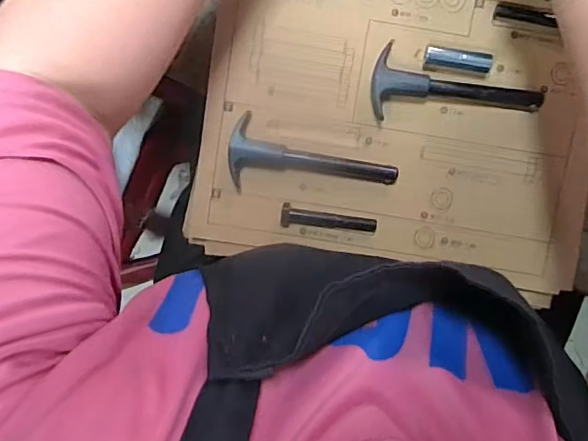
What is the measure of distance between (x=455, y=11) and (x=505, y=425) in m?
0.30

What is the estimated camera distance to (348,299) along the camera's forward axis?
0.815ft

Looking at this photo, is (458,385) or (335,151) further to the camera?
(335,151)

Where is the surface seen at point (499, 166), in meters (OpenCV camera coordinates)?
(0.163, -0.043, 0.397)

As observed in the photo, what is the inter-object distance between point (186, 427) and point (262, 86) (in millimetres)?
274

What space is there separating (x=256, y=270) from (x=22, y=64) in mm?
161

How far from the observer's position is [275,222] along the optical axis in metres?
0.41

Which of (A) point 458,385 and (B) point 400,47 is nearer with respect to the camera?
(A) point 458,385

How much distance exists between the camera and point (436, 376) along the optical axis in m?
0.25

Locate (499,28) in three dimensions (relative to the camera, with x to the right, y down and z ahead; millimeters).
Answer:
(157, -148, 384)

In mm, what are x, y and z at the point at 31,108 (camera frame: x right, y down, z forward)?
(-125, -53, 252)

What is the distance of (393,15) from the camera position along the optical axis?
388mm

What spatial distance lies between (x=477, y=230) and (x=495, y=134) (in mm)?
77

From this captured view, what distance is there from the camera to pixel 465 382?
249 mm

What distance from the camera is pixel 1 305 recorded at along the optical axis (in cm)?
19.6

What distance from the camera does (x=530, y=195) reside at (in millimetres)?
397

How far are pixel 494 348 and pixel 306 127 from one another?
21.9cm

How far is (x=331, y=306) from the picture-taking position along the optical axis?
9.42 inches

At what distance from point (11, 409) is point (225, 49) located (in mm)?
298

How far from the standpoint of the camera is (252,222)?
416mm
